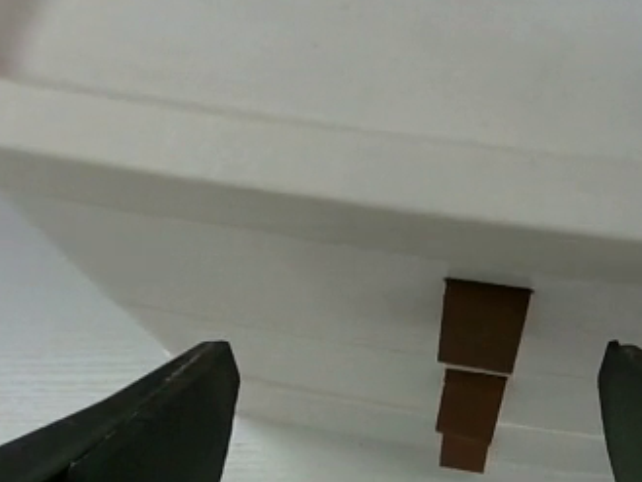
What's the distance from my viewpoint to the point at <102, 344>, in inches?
16.3 in
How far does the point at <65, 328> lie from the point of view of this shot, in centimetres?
42.1 cm
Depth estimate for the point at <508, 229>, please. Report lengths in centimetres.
15.1 cm
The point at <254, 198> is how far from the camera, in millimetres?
163 mm
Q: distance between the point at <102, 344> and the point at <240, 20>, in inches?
10.7 in
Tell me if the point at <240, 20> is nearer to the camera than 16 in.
Yep
